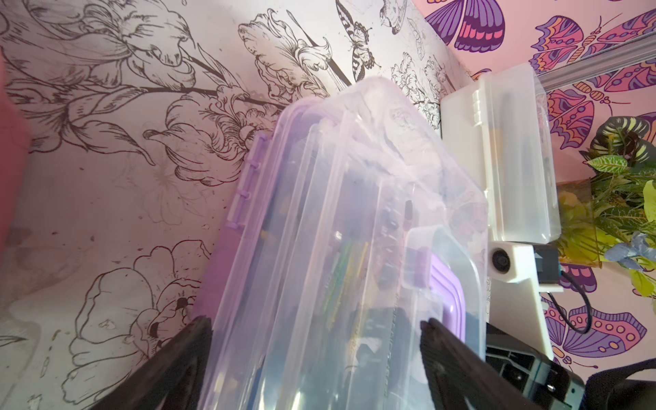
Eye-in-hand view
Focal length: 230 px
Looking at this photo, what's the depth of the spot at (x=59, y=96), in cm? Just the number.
12.5

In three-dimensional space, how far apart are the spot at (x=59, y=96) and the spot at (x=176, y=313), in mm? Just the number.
134

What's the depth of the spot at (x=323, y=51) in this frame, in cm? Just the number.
25.2

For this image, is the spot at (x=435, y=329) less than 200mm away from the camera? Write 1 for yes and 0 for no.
1

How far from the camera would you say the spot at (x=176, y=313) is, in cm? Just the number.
15.0

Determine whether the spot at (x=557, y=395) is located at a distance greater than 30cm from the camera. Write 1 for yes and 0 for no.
0

